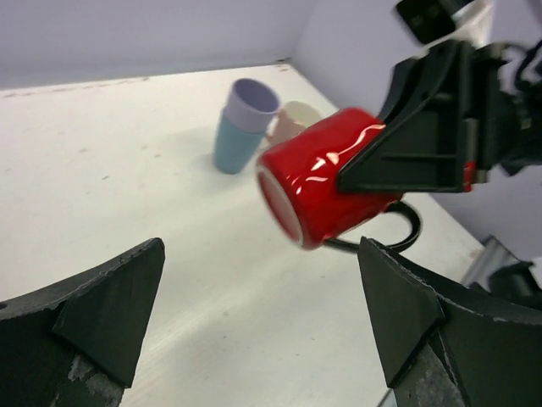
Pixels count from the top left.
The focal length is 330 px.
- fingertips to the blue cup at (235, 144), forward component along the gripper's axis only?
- About 13.4 inches.
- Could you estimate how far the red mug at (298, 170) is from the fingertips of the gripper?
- About 3.6 inches.
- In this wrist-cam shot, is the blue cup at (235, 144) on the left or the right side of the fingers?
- Left.
